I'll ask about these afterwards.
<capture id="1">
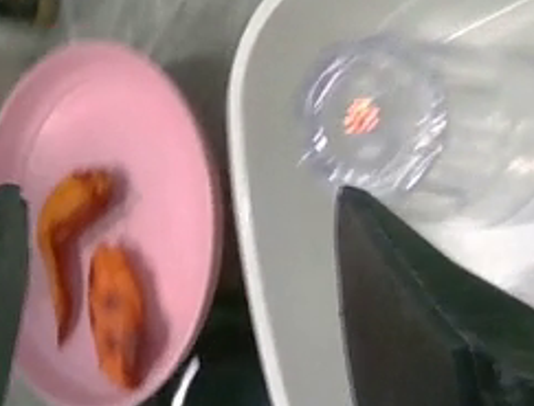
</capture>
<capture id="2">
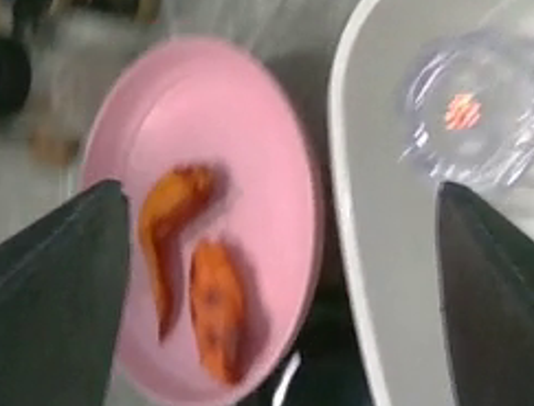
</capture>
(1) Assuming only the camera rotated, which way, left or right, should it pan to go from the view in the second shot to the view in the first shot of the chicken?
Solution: right
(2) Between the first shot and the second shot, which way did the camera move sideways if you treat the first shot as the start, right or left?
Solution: left
